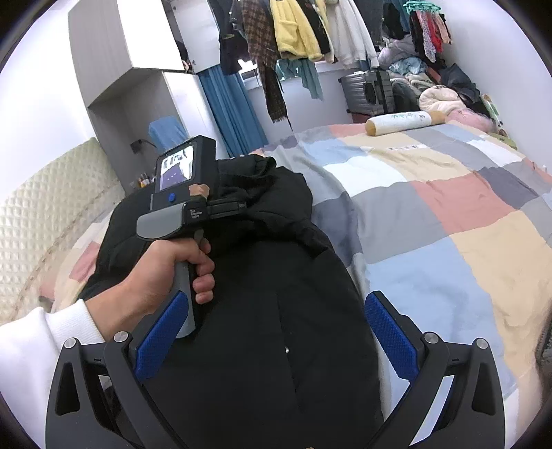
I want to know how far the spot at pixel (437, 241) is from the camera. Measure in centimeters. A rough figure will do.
around 24 centimeters
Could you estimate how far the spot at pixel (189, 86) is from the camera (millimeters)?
around 1364 millimeters
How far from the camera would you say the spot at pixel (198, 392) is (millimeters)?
around 150 millimeters
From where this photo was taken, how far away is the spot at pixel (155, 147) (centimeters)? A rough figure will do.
around 130 centimeters
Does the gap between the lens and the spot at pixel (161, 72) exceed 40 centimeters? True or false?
true
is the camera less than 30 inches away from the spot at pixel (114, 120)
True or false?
false
